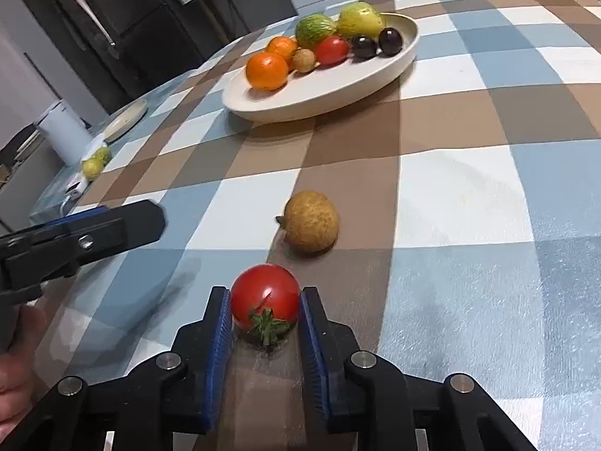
**Question:** If the gripper ignored the item closer to the image's bottom edge, which of the brown fruit located at [311, 221] or the red tomato located at [264, 293] would it pick?
**Answer:** The brown fruit

**Question:** With y pointing up, when moving the mouse from the red tomato located at [264, 293] to the brown fruit located at [311, 221], is the vertical offset positive or negative?
**Answer:** Positive

